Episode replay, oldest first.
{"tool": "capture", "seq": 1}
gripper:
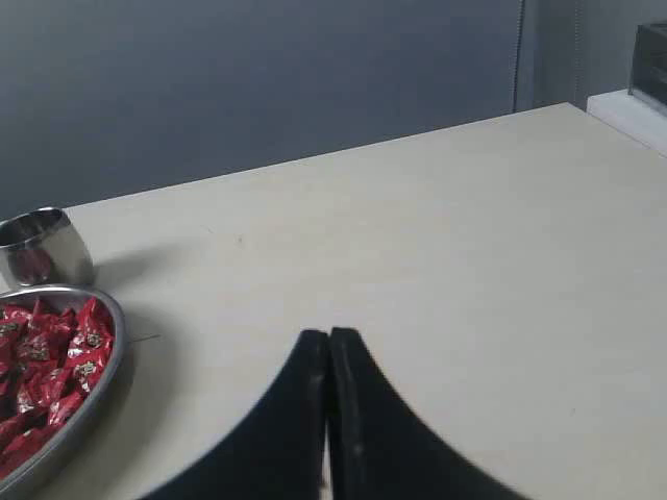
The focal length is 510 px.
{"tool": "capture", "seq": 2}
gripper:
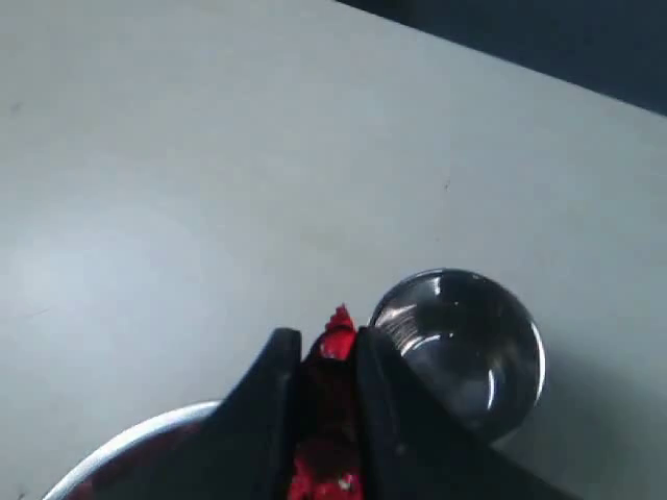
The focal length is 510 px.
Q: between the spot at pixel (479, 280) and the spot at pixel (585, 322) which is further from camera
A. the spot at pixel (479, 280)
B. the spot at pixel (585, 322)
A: B
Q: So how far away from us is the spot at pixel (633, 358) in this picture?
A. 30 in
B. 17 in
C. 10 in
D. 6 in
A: C
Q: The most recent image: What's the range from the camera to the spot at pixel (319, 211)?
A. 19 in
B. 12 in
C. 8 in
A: B
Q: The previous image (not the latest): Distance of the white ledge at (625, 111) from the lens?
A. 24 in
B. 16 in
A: A
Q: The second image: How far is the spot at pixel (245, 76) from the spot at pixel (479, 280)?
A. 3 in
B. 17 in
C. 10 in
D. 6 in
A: C
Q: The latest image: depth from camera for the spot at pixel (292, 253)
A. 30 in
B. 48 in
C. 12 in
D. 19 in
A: C
